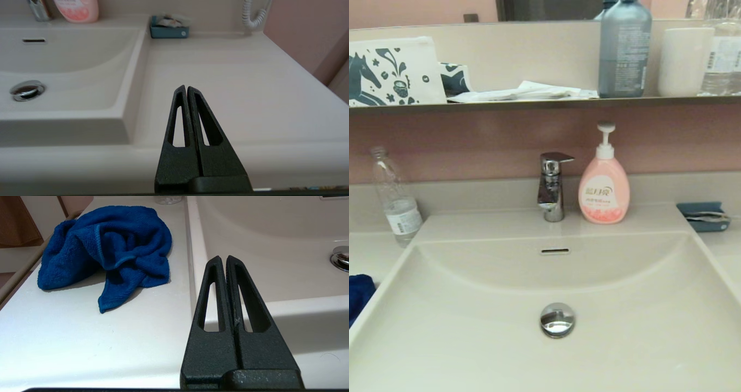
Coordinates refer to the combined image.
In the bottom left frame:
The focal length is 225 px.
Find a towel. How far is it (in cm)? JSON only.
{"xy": [107, 250], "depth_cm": 24.9}
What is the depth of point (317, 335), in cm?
20.1
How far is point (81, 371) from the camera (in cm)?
18.6
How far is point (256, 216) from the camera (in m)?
0.460
